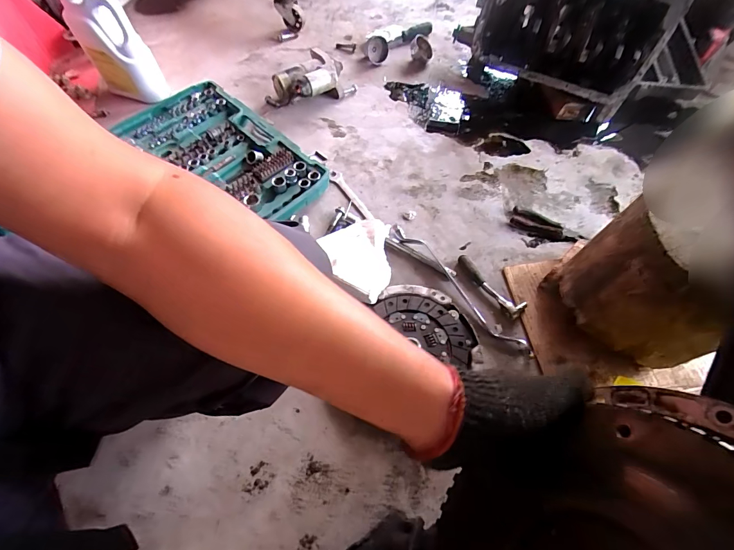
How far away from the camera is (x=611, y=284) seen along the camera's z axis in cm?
51.3

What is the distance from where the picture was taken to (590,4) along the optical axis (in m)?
0.82

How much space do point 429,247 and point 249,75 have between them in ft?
2.38

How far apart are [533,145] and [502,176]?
142mm

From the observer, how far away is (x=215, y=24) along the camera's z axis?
3.870 feet

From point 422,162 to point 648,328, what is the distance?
0.56 meters

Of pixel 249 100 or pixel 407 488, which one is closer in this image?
pixel 407 488

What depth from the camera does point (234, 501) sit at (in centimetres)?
52.3

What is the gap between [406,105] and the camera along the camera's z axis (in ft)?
3.22

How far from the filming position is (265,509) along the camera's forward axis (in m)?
0.52

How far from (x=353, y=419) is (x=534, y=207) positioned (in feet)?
1.94

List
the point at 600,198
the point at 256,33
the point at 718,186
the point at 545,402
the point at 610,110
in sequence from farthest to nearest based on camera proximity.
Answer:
the point at 256,33 > the point at 610,110 > the point at 600,198 > the point at 718,186 > the point at 545,402

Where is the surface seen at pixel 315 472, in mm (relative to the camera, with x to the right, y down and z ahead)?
(-76, 293, 542)

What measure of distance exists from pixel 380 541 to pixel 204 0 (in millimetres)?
1546

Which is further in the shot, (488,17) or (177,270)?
(488,17)

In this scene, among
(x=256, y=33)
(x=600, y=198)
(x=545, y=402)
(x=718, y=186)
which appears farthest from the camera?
(x=256, y=33)

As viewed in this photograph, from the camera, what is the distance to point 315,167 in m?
0.78

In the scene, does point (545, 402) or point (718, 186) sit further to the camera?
point (718, 186)

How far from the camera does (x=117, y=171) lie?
206mm

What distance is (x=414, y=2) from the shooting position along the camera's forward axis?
1270 millimetres

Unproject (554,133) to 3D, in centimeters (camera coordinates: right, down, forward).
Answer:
(49.3, -37.0, 95.9)

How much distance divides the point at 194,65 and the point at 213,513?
3.795 feet

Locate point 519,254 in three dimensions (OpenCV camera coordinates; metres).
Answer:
(0.311, -0.041, 0.746)
